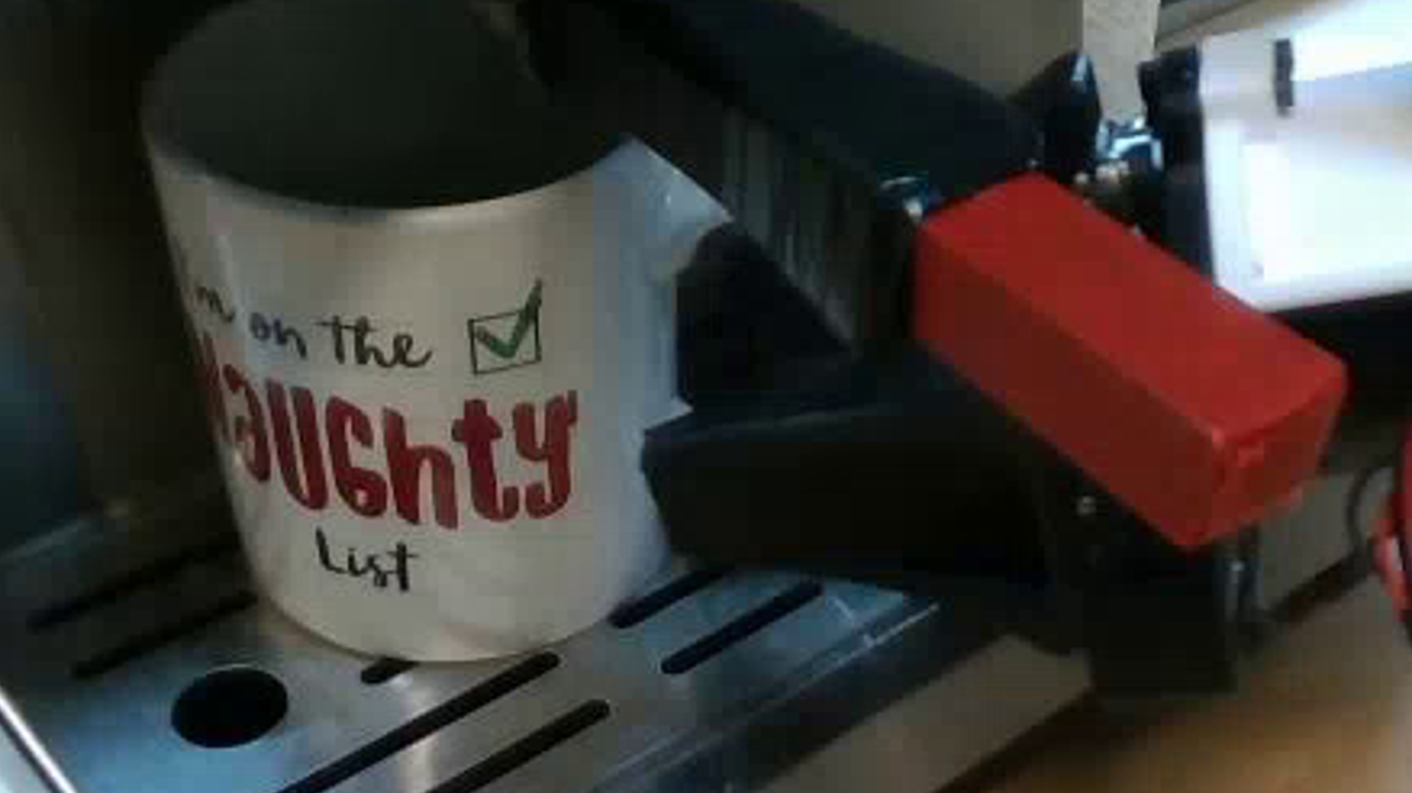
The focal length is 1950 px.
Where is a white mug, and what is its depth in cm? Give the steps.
Pixel: (427, 275)
Edge pixels: (197, 365), (684, 256)
Size in the image = √((684 - 197)² + (365 - 256)²) = 499 px
True size ≈ 8.0 cm
Depth = focal length · true size / size in the image = 1950 · 8.0 / 499 = 31.3 cm
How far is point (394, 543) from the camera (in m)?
0.326
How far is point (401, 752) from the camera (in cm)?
33.0
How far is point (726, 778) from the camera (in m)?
0.335
